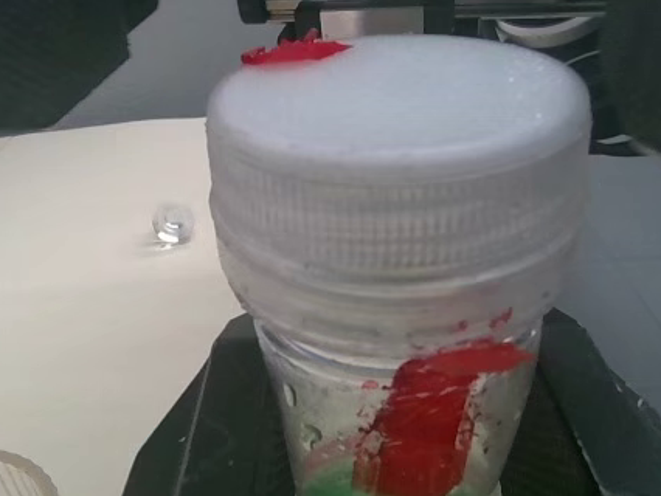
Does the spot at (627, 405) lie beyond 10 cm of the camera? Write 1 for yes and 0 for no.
0
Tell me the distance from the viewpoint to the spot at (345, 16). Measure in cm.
Around 10.8 cm.
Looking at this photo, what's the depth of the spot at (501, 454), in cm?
Maybe 6.8 cm.
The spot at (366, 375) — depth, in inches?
Somewhere near 2.2 in.
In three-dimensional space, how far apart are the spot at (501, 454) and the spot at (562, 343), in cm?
Looks like 1.4 cm.
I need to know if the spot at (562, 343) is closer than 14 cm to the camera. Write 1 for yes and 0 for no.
1
